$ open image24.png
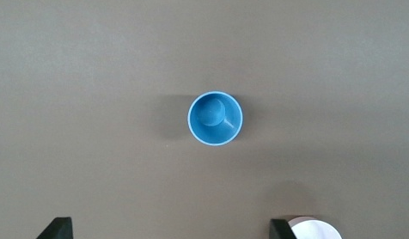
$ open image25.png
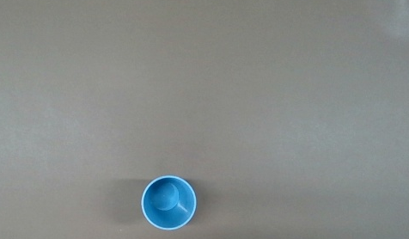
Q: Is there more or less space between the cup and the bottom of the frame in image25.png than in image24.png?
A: less
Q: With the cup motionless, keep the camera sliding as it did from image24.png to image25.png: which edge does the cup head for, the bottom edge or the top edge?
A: the bottom edge
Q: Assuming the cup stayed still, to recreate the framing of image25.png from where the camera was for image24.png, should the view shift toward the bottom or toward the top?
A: toward the top
